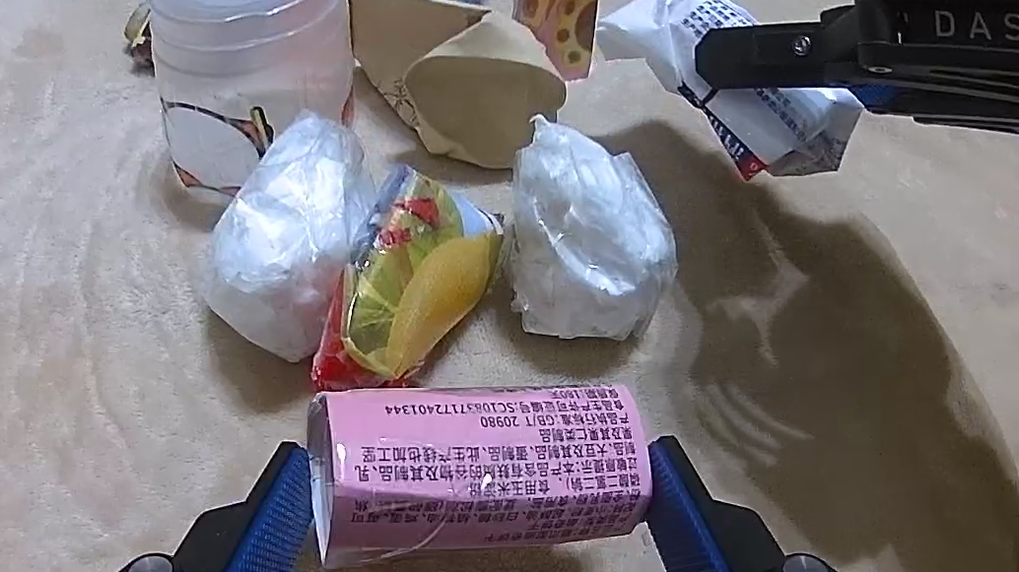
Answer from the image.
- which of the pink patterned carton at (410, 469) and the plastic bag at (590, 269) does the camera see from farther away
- the plastic bag
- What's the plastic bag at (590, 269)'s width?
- 4.4 centimetres
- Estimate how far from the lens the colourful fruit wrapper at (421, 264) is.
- 14.4 centimetres
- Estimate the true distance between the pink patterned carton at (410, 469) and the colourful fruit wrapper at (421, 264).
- 6.2 centimetres
